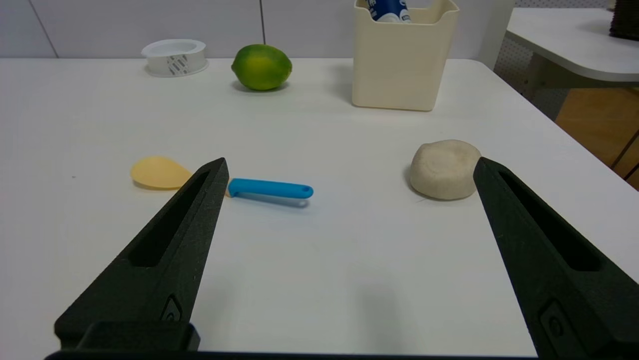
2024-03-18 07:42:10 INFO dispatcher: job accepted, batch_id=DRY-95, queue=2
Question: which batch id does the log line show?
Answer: the batch id is DRY-95.

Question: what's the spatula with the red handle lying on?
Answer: the handle is actually blue, not red, and it's lying on a white tabletop.

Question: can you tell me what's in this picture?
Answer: a gripper's two dark fingers reach over a white table with a lime, a small white dish, a cream bin, a beige lump and a blue-handled utensil with a yellowish head.

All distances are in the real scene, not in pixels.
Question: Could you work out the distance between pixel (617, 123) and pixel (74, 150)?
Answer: Close to 2.440 meters.

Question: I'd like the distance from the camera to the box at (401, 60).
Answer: Looks like 0.381 meters.

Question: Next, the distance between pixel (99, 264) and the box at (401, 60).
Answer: My estimate is 0.360 meters.

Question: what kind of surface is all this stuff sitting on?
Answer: a white tabletop

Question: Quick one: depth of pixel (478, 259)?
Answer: Somewhere near 0.240 meters.

